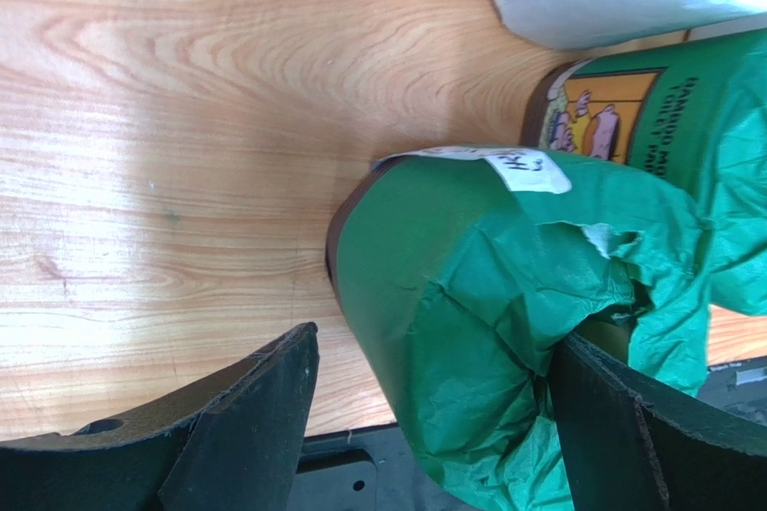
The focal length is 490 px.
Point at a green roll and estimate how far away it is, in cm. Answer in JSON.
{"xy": [755, 115], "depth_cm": 14.8}
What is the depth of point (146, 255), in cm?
19.0
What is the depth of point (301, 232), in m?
0.214
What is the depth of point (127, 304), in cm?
19.2
